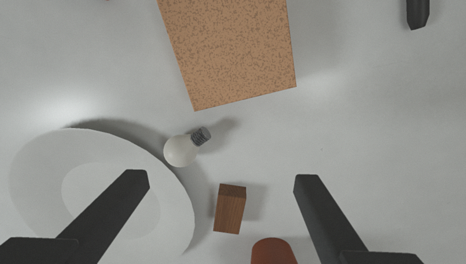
Along the gripper's pointing direction, the bulb lies ahead of the fingertips by 5 cm.
The end effector points straight at the block seen at x=229, y=208 after shifting 0 cm right and 8 cm down.
The off-center distance of the plate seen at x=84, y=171 from the gripper centerline is 16 cm left.
To center on the bulb, the arm must translate left.
